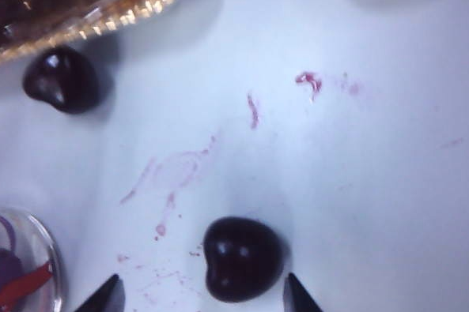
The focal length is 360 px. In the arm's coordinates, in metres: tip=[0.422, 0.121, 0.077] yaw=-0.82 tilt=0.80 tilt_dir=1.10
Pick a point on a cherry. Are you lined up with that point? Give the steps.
Cherry: pixel (241, 257)
Going straight down, the gripper lands at: (234, 263)
Gap right in the image ≈ 0.003 m
Gap up in the image ≈ 0.002 m
Image right, in the arm's axes = (cos(yaw), sin(yaw)) = (cos(-0.82), sin(-0.82)) = (0.682, -0.731)
Image up, in the arm's axes = (-sin(yaw), cos(yaw)) = (0.731, 0.682)
Move = gap right * image right + gap up * image up = 0.003 * (0.682, -0.731) + 0.002 * (0.731, 0.682) = (0.004, -0.001) m
Goal = tip + move = (0.422, 0.121) + (0.004, -0.001) = (0.426, 0.120) m
Distance to move = sqrt(0.004^2 + (-0.001)^2) = 0.004 m
Lined up (within 0.02 m)? 0.004 < 0.02, so yes
